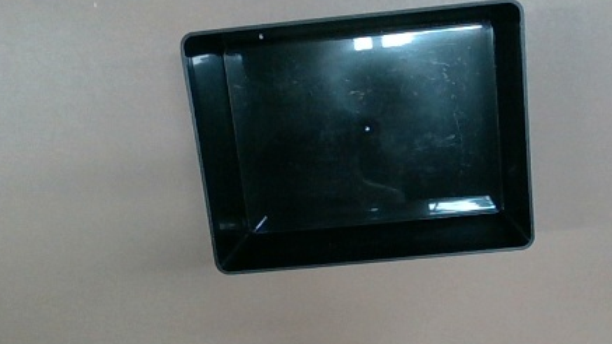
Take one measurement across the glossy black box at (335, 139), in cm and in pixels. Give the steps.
Actual span ~ 32.5 cm
Edge pixels: (199, 151), (525, 123)
Span in pixels = sqrt((525 - 199)**2 + (151 - 123)**2) = 327 px
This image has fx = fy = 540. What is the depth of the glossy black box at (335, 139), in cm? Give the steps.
Distance from the camera = focal length * actual span / span in pixels = 540 * 32.5 / 327 = 53.7 cm
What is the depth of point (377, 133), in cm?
59.2
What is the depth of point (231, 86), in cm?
58.5
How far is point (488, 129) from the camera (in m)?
0.589
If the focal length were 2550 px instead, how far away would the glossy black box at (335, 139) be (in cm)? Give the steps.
Distance from the camera = focal length * actual span / span in pixels = 2550 * 32.5 / 327 = 253.4 cm
